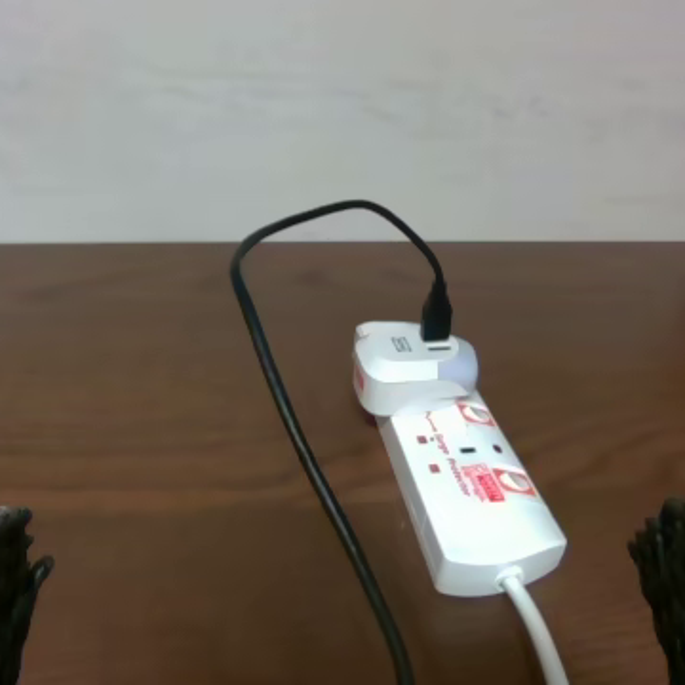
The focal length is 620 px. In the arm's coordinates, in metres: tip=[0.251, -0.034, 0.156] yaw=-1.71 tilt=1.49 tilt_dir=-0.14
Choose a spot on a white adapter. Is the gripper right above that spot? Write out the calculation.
White adapter: pixel (404, 358)
Where the gripper would land: below the picture
Gap right in the picture ≈ 0.048 m
Gap up in the picture ≈ 0.230 m
Picture right, in the arm's axes = (cos(yaw), sin(yaw)) = (cos(-1.71), sin(-1.71)) = (-0.139, -0.990)
Picture up, in the arm's axes = (-sin(yaw), cos(yaw)) = (0.990, -0.139)
Move = gap right × picture right + gap up × picture up = 0.048 × (-0.139, -0.990) + 0.230 × (0.990, -0.139) = (0.221, -0.079) m
Goal = tip + move = (0.251, -0.034) + (0.221, -0.079) = (0.472, -0.113) m
Length of the move = √(0.221² + (-0.079)²) = 0.235 m
Lined up (within 0.02 m)? 0.235 ≥ 0.02, so no
